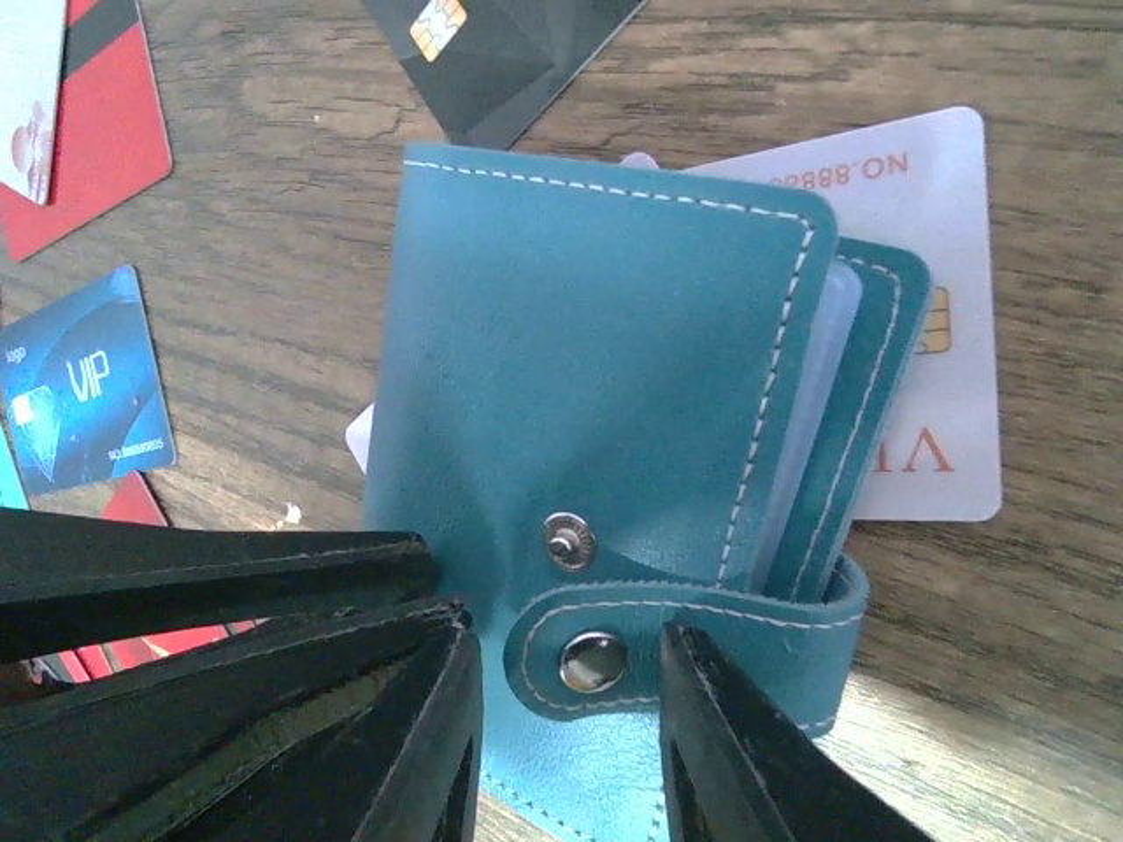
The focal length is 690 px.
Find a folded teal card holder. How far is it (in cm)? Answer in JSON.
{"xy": [597, 351], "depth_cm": 9.1}
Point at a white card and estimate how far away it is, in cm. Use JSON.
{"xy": [957, 237], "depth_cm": 8.9}
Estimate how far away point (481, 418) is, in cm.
10.3
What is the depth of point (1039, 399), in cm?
8.7
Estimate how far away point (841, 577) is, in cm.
9.5
